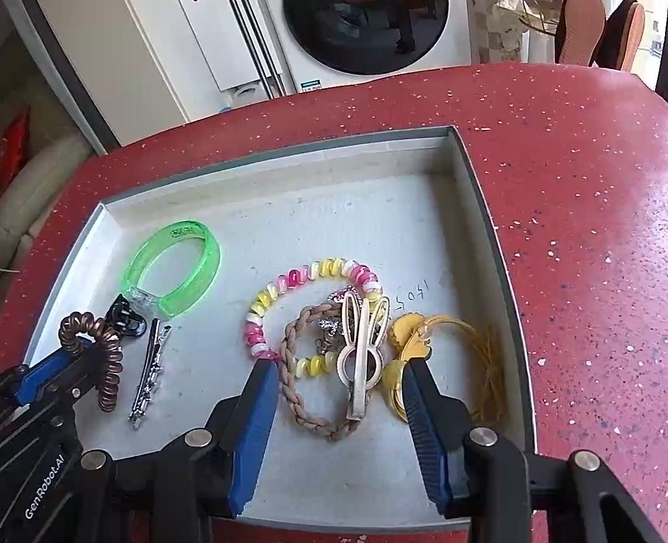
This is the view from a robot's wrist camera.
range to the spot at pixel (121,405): 180 millimetres
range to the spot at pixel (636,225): 170 millimetres
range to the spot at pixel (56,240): 335 millimetres
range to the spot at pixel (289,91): 1162 millimetres
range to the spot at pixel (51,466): 94 millimetres
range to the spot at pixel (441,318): 157 millimetres
